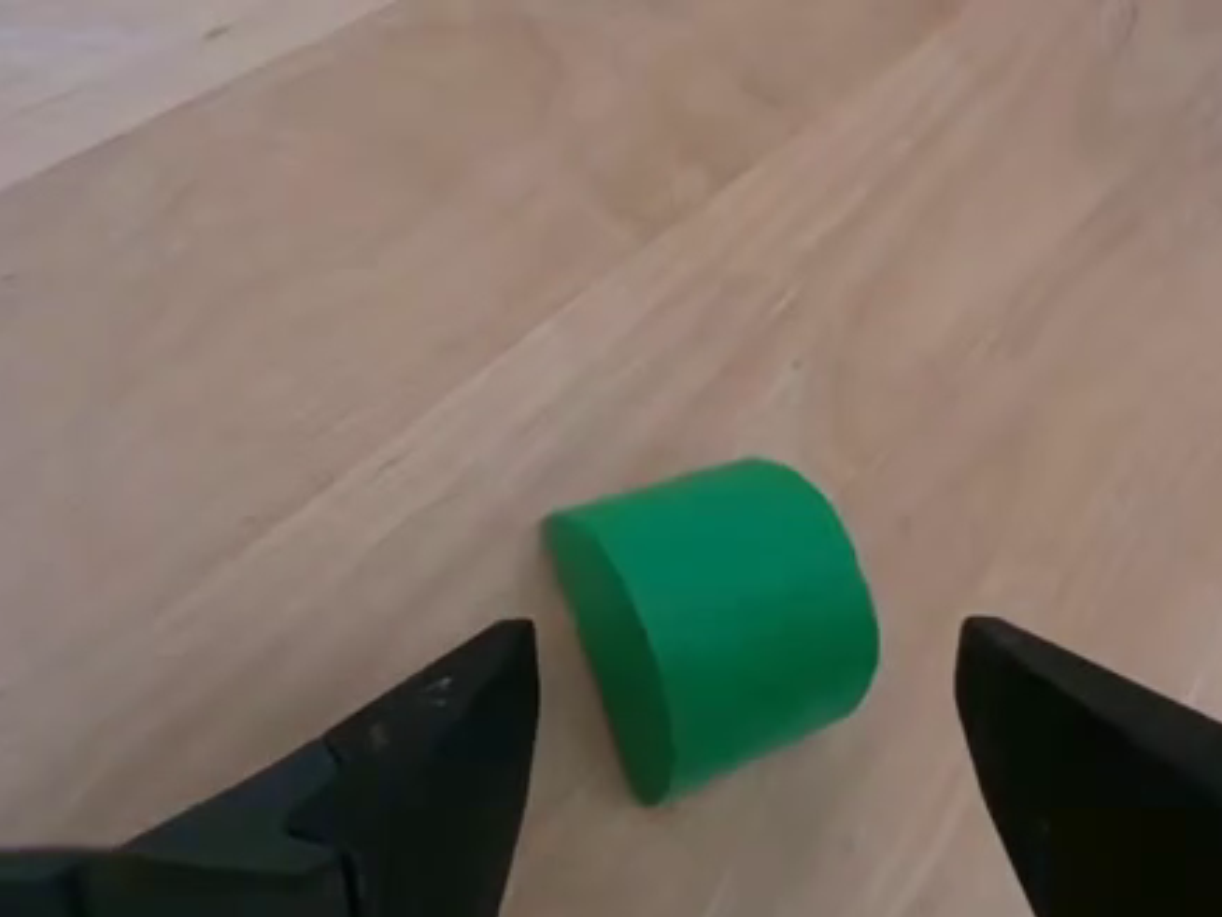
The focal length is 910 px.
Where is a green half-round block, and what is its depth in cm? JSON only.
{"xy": [716, 623], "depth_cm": 10.0}
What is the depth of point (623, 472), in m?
0.12
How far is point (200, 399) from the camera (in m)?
0.10
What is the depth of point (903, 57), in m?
0.16
